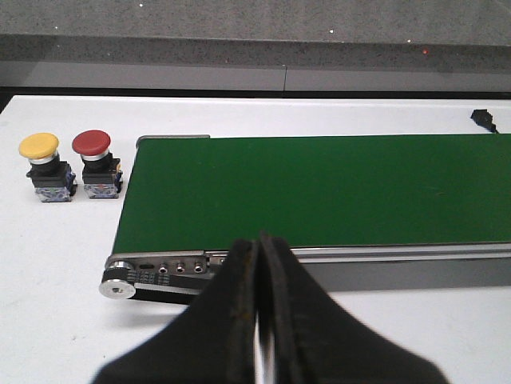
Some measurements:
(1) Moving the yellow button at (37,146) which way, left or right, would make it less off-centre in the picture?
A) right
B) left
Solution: A) right
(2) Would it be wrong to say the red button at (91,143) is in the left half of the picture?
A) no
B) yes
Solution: A) no
